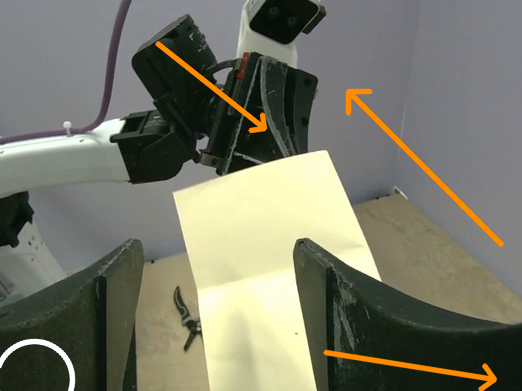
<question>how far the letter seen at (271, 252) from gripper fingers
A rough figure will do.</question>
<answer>Roughly 0.08 m.</answer>
